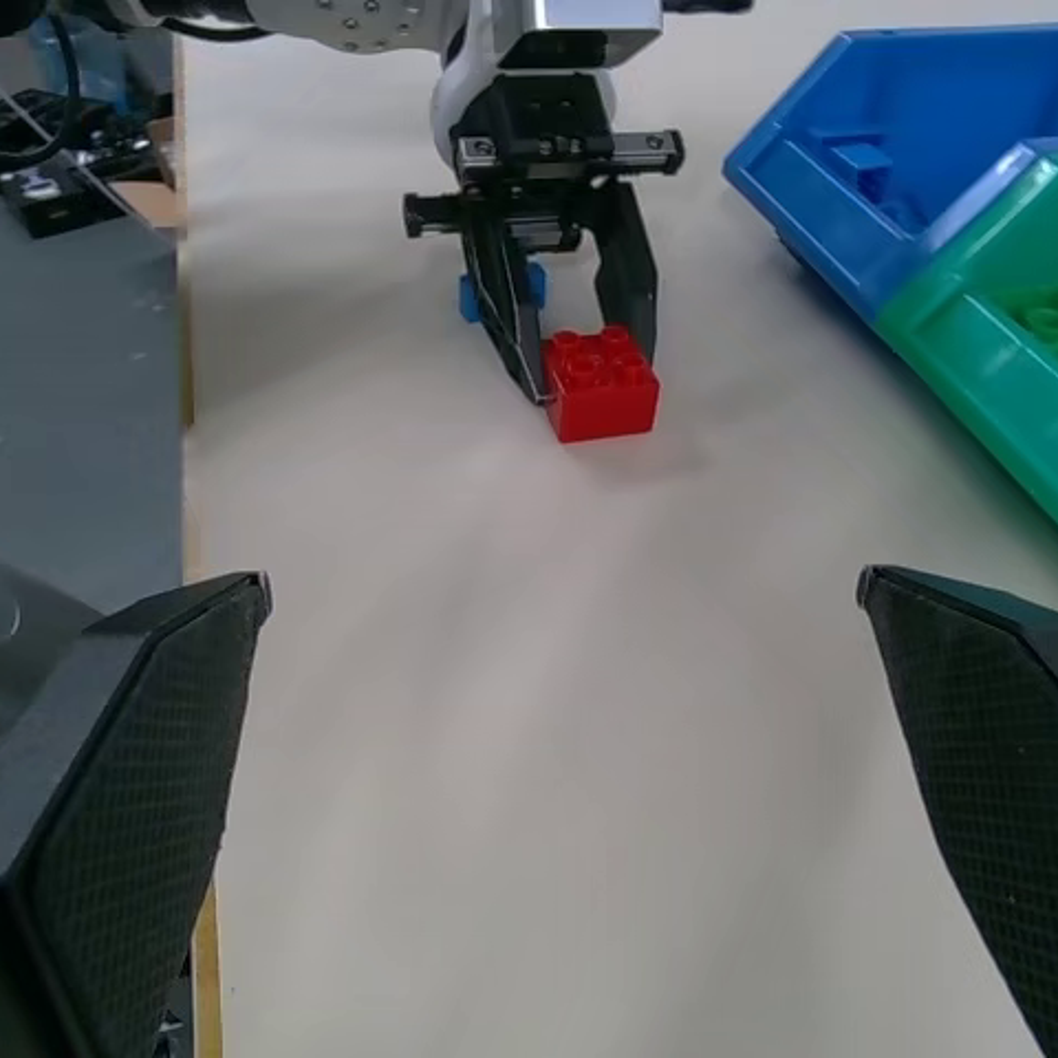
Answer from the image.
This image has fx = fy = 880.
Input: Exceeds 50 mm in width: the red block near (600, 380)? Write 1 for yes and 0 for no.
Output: 0
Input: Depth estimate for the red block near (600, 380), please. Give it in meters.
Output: It's roughly 0.270 m from the lens.
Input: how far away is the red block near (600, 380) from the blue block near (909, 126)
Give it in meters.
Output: Somewhere around 0.201 m.
